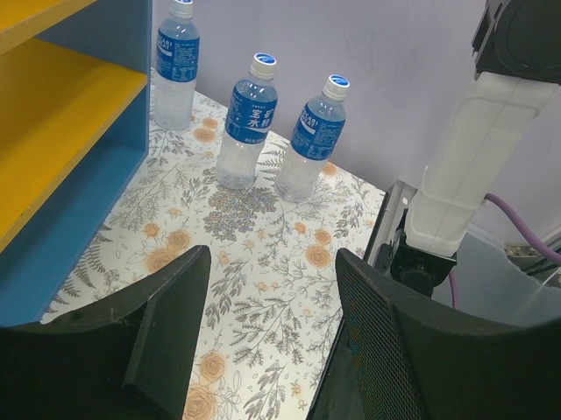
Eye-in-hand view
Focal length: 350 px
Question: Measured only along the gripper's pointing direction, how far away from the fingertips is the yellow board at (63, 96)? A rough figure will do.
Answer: Roughly 0.25 m

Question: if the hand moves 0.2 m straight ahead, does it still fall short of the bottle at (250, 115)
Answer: Yes

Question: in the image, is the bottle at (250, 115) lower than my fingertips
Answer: No

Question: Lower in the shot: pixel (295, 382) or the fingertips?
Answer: Pixel (295, 382)

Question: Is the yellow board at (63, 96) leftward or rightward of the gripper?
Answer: Left

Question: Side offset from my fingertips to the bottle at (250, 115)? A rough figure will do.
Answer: Left: 0.03 m

